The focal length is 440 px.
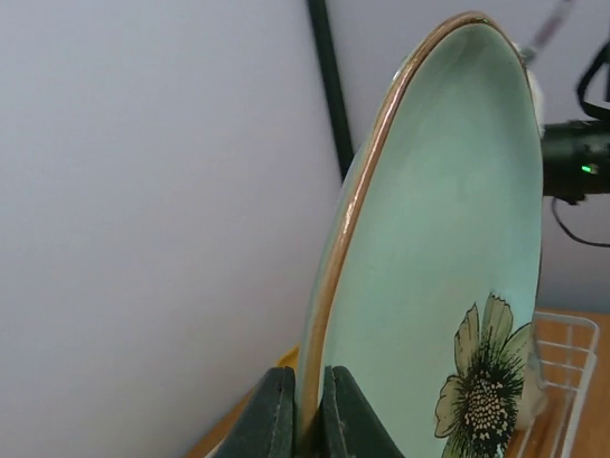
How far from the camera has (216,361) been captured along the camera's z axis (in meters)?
0.689

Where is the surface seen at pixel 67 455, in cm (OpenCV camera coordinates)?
(-28.2, 26.9, 50.7)

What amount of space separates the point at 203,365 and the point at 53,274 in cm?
27.0

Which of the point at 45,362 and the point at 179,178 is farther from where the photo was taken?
the point at 179,178

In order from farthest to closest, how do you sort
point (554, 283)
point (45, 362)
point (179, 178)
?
point (554, 283), point (179, 178), point (45, 362)

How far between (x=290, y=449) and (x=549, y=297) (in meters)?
0.878

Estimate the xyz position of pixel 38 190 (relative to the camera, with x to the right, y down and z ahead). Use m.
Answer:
(-0.295, -0.042, 0.477)

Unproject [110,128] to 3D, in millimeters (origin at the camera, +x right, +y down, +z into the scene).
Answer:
(-242, -125, 540)

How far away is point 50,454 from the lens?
492mm

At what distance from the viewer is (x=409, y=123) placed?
12.9 centimetres

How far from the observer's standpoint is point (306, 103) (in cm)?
85.6

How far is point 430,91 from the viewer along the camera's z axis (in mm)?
134

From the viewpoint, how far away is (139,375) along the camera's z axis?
0.581 meters

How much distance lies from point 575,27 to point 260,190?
1.767ft

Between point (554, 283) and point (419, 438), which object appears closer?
point (419, 438)

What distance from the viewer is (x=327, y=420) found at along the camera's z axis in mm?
70

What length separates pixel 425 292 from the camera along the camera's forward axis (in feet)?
0.508

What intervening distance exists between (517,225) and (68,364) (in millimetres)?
510

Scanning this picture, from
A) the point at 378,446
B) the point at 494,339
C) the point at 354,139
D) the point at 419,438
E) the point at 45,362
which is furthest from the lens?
the point at 354,139

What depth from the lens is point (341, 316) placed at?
0.117 meters

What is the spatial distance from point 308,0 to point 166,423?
78.5cm

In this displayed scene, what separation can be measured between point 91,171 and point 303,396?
52.4cm

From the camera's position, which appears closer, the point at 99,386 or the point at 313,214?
the point at 99,386
